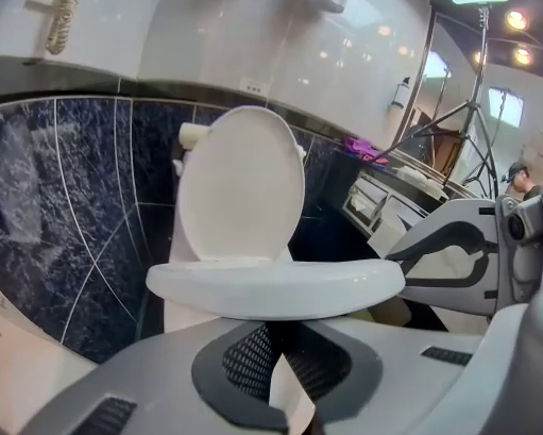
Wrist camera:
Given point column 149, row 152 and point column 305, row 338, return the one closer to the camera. Point column 305, row 338.
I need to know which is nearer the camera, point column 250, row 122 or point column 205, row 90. Point column 250, row 122.
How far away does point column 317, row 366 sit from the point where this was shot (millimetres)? 65 millimetres.
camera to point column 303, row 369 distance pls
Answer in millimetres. 76 millimetres.
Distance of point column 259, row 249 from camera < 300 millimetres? No.
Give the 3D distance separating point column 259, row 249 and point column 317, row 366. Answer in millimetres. 453 millimetres.
